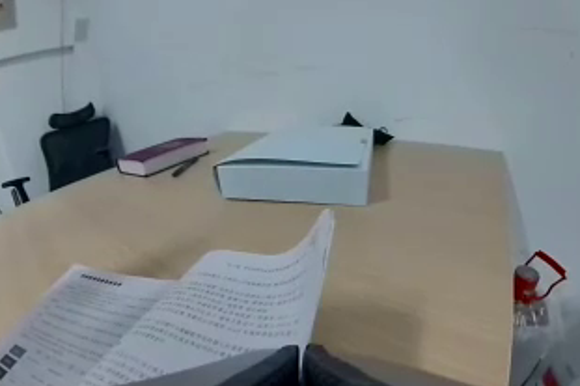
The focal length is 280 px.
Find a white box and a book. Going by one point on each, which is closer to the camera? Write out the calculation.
White box: pixel (304, 165), depth ≈ 40.2 cm
Book: pixel (155, 159), depth ≈ 64.7 cm
Comparison: 40.2 < 64.7
Closer: white box
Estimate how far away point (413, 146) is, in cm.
68.8
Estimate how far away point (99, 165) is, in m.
1.576
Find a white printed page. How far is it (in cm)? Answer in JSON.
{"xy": [86, 314], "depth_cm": 21.5}
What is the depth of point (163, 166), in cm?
67.0
